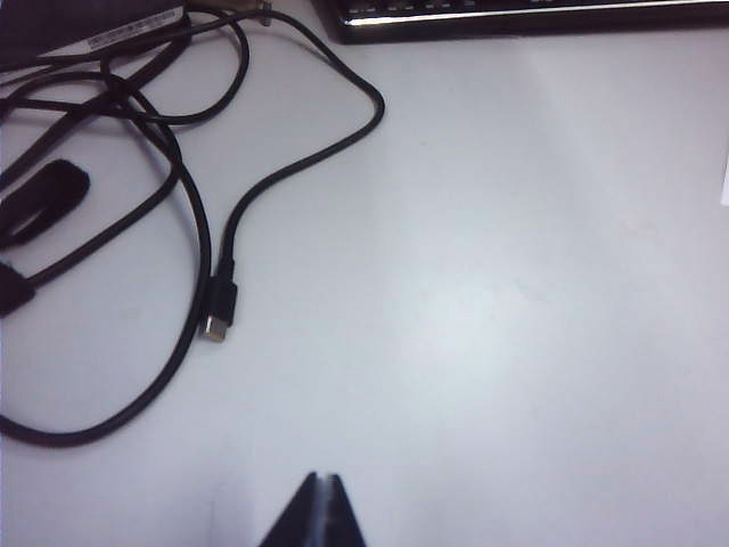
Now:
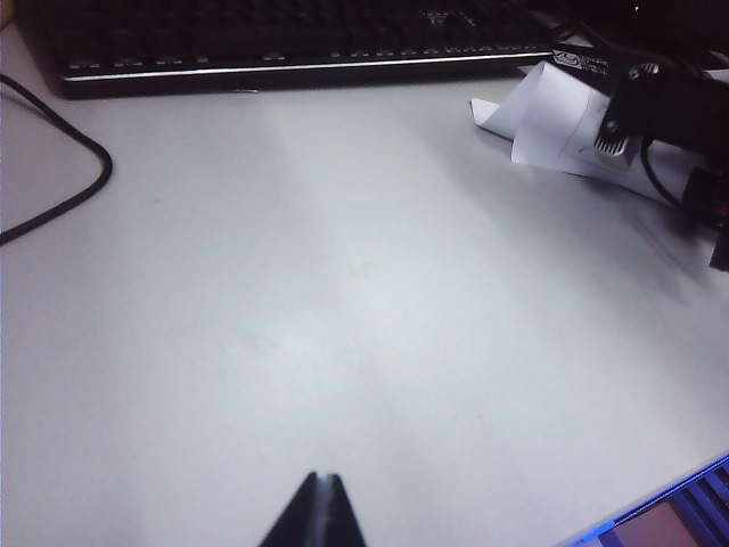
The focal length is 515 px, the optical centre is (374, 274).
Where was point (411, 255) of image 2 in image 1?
[698, 223]
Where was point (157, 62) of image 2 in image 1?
[427, 5]
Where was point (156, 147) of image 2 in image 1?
[421, 92]
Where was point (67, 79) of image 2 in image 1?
[346, 22]
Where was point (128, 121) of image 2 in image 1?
[396, 66]
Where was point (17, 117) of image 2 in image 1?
[303, 60]
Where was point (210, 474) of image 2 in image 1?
[482, 418]
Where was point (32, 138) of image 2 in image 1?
[315, 79]
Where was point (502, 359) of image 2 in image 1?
out of view
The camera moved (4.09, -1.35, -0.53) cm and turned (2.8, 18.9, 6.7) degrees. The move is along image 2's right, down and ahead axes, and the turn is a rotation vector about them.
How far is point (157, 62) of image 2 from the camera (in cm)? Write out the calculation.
Same point in image 1: (427, 5)
Lens distortion: small
Corrected for the turn = (427, 5) rotated by (-2.8, -18.9, -6.7) degrees = (225, 34)
Parallax in x = 225 - 157 = 68 px
Pixels from centre = 225 - 374 = -149 px
Depth = (focal length * move right - pixels from centre * move ahead) / parallax = (515 * 4.09 - (-149) * (-0.53)) / 68 = (2106.35 - 78.97) / 68 = 2027.38 / 68 = 29.8 cm
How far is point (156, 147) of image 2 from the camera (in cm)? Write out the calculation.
Same point in image 1: (421, 92)
Lens distortion: small
Corrected for the turn = (421, 92) rotated by (-2.8, -18.9, -6.7) degrees = (229, 121)
Parallax in x = 229 - 156 = 73 px
Pixels from centre = 229 - 374 = -145 px
Depth = (focal length * move right - pixels from centre * move ahead) / parallax = (515 * 4.09 - (-145) * (-0.53)) / 73 = (2106.35 - 76.85) / 73 = 2029.5 / 73 = 27.8 cm
